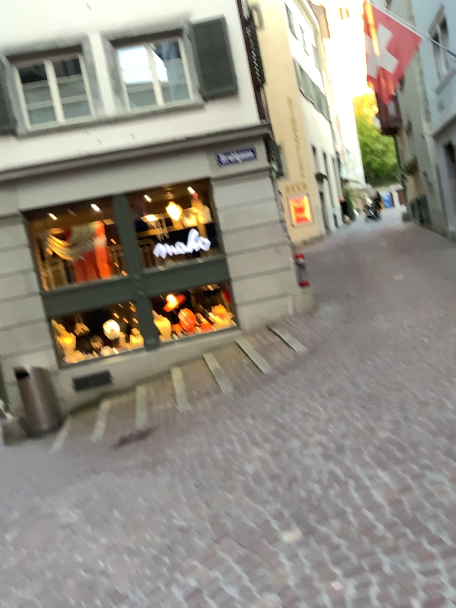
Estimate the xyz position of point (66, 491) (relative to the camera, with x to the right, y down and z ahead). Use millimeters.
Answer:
(-1493, 1809, 4742)

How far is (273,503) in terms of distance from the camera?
3.28 m

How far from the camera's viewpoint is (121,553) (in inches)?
128

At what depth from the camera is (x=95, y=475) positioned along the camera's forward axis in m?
4.97

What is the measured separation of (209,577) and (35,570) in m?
1.46

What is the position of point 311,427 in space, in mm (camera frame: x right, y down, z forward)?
(735, 1135, 4441)

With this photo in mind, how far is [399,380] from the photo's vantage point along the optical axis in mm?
4926

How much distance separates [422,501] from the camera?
2.75m

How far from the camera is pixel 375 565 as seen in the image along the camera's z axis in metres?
2.35

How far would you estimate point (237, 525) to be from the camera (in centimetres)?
313

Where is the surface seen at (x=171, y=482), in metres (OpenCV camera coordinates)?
(-0.47, 1.54, 4.25)

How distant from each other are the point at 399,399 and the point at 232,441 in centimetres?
156

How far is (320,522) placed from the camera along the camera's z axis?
286cm

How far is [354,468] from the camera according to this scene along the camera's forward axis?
3412 mm
